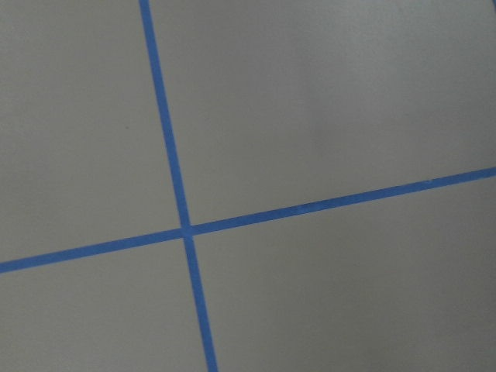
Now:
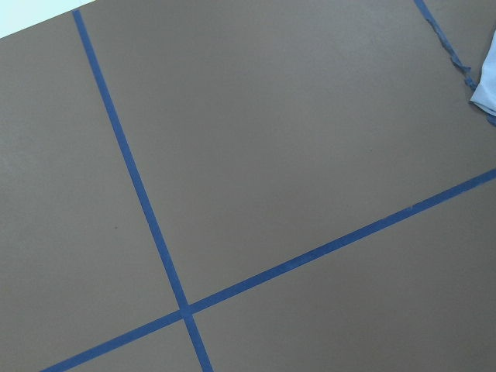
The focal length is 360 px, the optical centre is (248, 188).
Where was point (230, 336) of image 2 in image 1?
[227, 265]
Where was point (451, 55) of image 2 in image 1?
out of view
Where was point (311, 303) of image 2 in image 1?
[313, 250]
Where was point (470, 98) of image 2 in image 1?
out of view
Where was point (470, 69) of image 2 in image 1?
out of view
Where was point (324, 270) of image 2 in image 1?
[333, 221]
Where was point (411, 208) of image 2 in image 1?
[431, 180]
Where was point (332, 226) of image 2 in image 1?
[351, 181]
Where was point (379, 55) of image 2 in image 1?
[440, 18]
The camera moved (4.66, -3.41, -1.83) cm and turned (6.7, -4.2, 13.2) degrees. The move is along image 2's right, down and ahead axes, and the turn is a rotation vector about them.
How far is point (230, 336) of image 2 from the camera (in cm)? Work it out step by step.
Match in image 1: (227, 265)
Lens distortion: small
Corrected for the turn = (227, 265) rotated by (-6.7, 4.2, -13.2) degrees = (277, 310)
Shift in x = 277 - 230 = 47 px
Pixels from centre = 277 - 248 = 29 px
Depth = (focal length * move right - pixels from centre * move ahead) / shift = (360 * 4.66 - 29 * (-1.83)) / 47 = (1677.6 - (-53.07)) / 47 = 1730.67 / 47 = 36.8 cm
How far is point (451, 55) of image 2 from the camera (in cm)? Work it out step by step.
Match in image 1: out of view, so can't triangulate
Depth ~ 43.3 cm
